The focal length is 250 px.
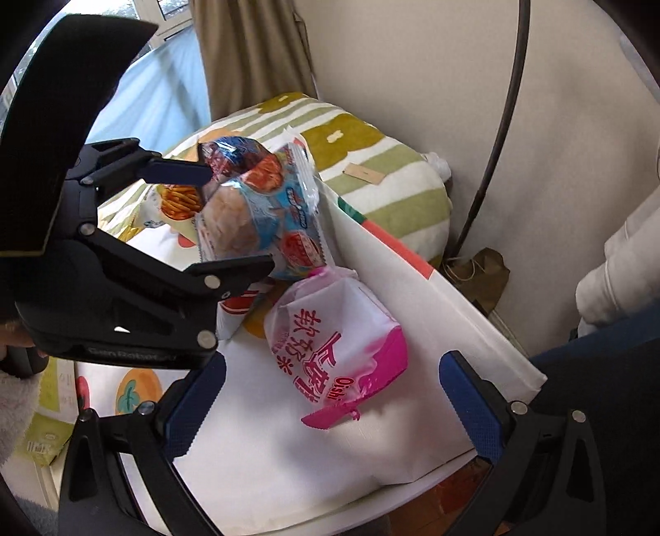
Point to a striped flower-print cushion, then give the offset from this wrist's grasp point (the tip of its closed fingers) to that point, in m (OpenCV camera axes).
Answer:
(371, 173), offset (0.084, -0.260, 0.355)

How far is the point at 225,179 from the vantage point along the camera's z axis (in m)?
0.162

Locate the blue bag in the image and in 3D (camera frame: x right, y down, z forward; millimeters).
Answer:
[255, 219], at (-42, -36, 135)

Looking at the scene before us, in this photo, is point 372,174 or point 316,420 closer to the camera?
point 316,420

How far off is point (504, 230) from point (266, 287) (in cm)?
64.5

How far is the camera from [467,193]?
0.608 meters

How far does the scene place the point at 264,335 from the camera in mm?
178

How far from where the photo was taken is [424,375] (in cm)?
12.3

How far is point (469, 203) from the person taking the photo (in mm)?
623

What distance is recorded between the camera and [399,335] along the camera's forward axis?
0.303 feet

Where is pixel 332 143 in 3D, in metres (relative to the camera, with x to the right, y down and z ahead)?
(0.005, -0.352, 0.574)

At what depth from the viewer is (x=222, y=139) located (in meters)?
0.181

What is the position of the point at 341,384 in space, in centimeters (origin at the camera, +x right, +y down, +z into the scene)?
(0.5, 4.6, 10.7)

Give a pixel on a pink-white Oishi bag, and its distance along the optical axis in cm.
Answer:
(334, 342), 11.0 cm

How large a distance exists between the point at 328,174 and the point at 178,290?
0.501 m

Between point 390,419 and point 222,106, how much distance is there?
1338mm

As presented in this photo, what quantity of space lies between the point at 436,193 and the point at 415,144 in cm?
34.3

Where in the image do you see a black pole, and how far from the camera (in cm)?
(502, 136), 27.5 cm

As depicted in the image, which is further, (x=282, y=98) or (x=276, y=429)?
(x=282, y=98)

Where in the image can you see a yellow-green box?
[41, 429]

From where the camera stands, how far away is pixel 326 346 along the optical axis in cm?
11.3

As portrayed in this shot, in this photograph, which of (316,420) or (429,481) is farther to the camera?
(316,420)
